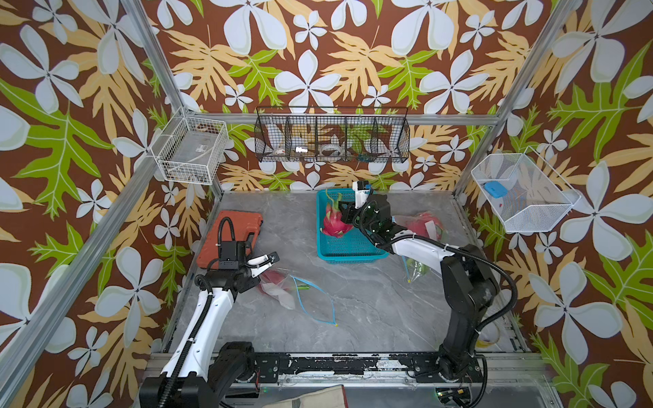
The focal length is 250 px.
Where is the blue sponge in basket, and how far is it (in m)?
(494, 187), 0.875 m
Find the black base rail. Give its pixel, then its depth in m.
(273, 367), 0.758 m
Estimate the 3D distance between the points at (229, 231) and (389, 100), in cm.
70.9
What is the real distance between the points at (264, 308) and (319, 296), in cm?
19.7
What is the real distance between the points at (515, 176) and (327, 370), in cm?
91.3
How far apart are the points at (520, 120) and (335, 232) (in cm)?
75.4
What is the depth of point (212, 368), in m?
0.554
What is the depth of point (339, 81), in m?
0.849
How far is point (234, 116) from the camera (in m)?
0.947
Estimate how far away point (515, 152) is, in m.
0.885
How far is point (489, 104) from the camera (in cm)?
91.0
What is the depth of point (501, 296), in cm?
95.8
